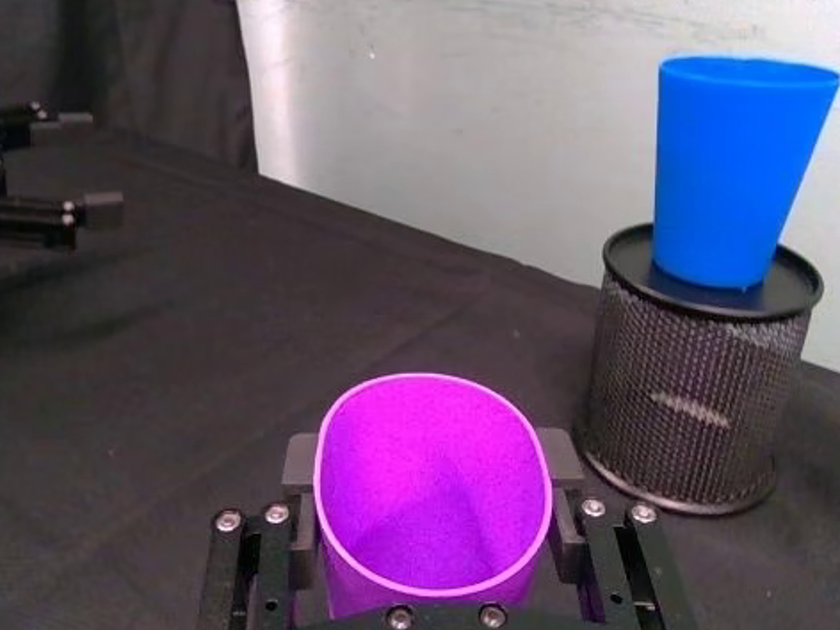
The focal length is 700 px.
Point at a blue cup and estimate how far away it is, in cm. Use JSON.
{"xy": [739, 121], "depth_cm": 24.4}
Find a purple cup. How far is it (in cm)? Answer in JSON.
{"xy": [431, 468], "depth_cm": 16.9}
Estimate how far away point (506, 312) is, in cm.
44.6
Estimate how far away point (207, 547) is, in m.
0.276
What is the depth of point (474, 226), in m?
0.915
